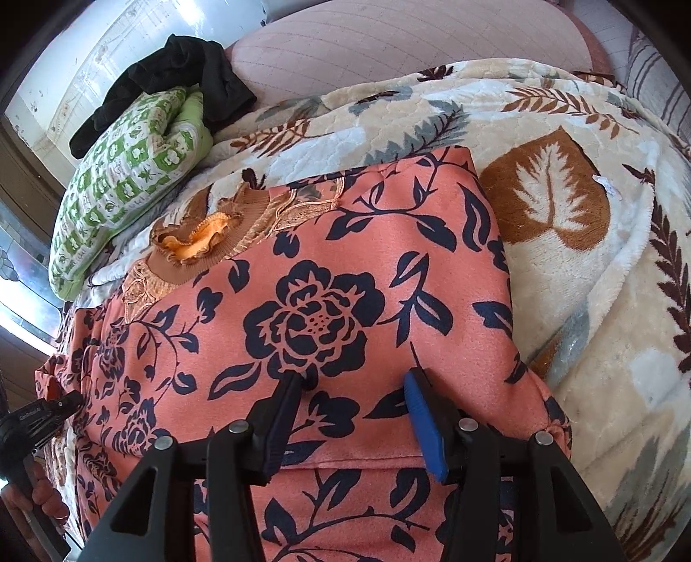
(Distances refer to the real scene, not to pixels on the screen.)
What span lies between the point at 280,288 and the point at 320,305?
1.17 inches

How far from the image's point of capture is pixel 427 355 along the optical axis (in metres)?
0.111

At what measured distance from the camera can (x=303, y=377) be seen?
121 mm

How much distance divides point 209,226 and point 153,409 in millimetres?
177

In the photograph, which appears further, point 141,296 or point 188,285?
point 141,296

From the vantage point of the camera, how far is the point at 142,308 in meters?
0.215

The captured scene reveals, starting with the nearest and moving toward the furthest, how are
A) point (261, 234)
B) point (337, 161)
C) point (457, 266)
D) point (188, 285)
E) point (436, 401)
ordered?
point (436, 401), point (457, 266), point (188, 285), point (261, 234), point (337, 161)

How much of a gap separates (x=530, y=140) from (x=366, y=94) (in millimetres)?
236

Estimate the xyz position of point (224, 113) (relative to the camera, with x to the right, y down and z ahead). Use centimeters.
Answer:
(-19.8, -29.9, 30.1)

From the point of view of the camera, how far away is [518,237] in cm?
13.7

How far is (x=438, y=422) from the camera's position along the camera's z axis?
7.6 centimetres

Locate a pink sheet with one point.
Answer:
[388, 39]

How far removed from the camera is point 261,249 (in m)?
0.173

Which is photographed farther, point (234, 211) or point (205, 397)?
point (234, 211)

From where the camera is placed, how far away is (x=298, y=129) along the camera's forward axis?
0.284 metres

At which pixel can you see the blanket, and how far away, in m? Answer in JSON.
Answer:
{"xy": [561, 259], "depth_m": 0.121}

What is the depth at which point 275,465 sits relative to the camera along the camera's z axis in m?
0.070

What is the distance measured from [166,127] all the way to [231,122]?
0.114 meters

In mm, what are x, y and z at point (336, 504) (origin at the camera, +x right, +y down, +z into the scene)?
(-6, 83, 87)

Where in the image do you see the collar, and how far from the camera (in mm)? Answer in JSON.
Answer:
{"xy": [194, 241], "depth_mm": 232}
